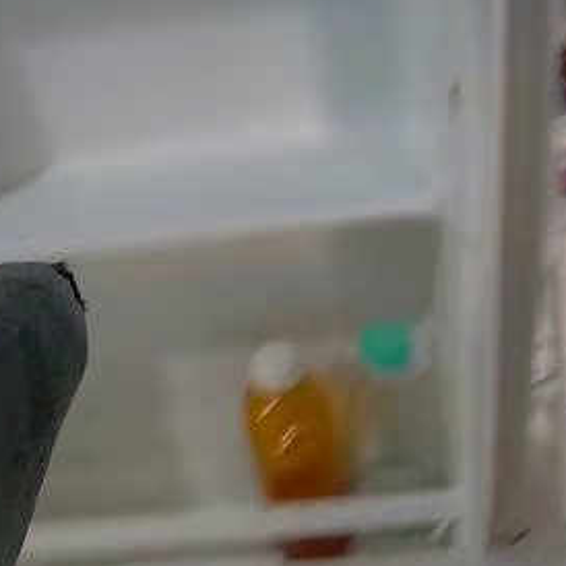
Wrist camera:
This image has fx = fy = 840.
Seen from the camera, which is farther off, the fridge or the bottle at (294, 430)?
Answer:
bottle
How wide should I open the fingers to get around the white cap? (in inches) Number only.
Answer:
1.3
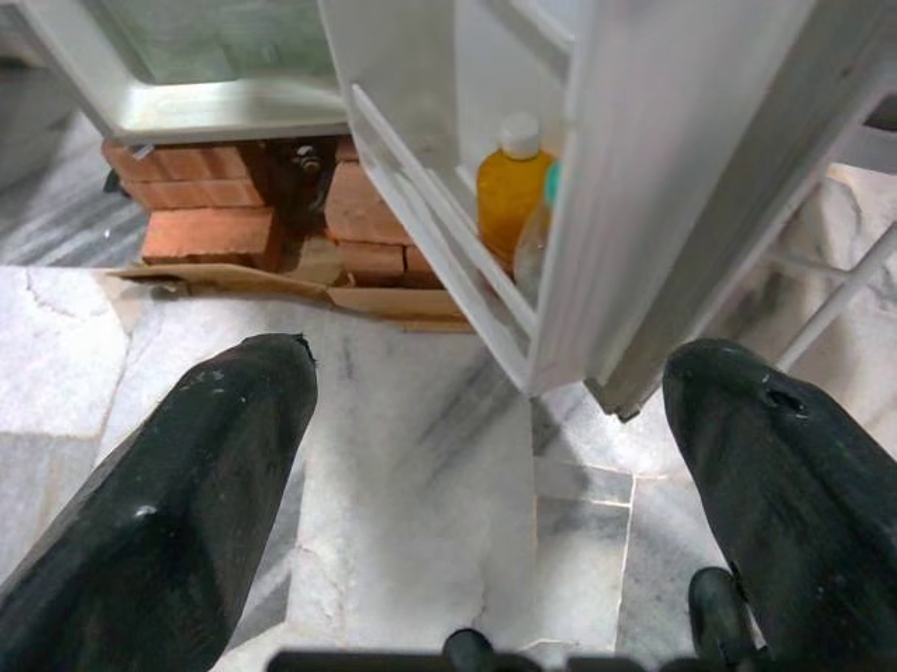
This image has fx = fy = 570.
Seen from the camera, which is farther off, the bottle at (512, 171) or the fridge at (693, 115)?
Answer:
bottle
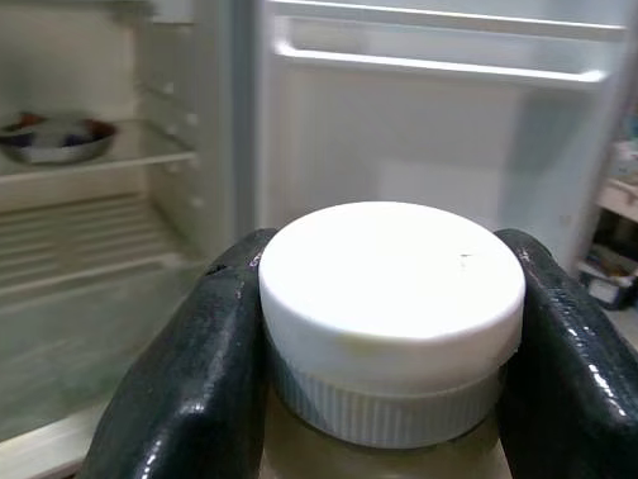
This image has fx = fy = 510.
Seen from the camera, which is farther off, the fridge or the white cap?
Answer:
fridge
